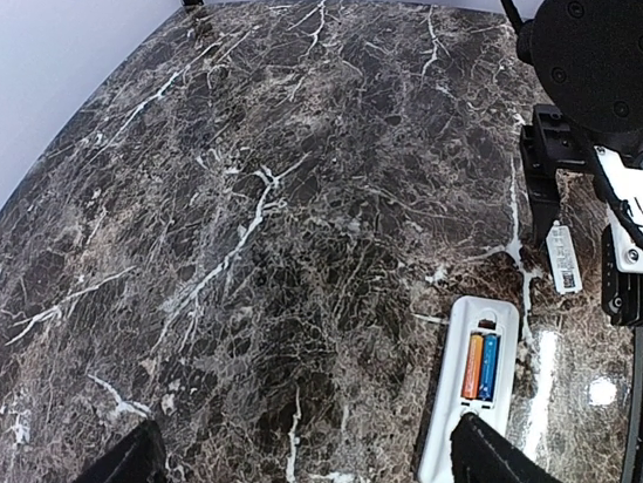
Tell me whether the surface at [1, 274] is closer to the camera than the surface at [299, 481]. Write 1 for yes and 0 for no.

0

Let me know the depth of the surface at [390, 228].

323 mm.

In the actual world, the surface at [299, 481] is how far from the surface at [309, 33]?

529 mm.

